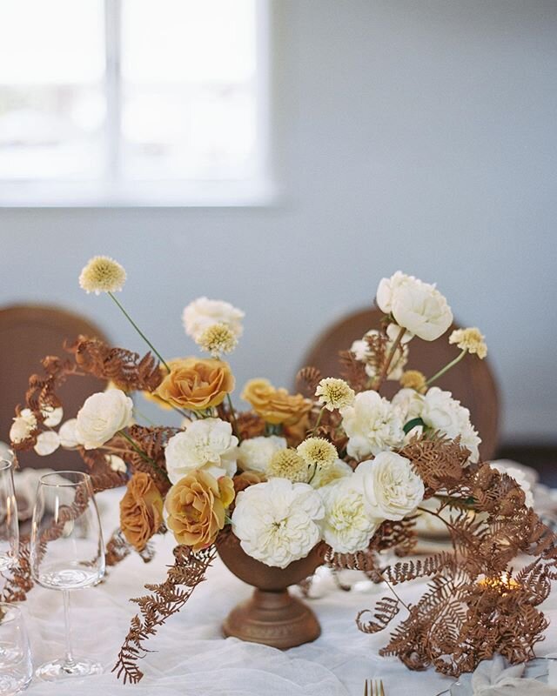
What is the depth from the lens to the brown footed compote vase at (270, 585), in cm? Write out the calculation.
Edges: (230, 533), (230, 637)
Physical size parallel to the image plane: about 12.2 cm
Size in the image = 637 - 533 = 104 px
Focal length: about 1440 px
Distance = focal length * physical size / size in the image = 1440 * 12.2 / 104 = 168.9 cm
